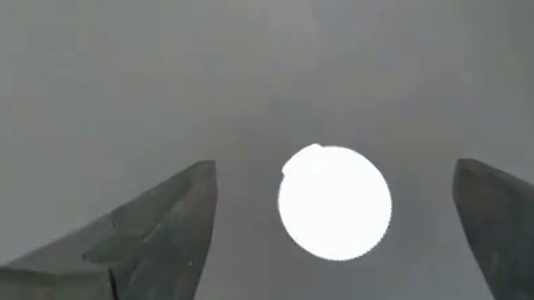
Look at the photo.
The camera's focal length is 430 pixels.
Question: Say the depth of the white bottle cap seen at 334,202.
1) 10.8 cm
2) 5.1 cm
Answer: 1) 10.8 cm

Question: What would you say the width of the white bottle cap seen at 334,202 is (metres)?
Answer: 0.029 m

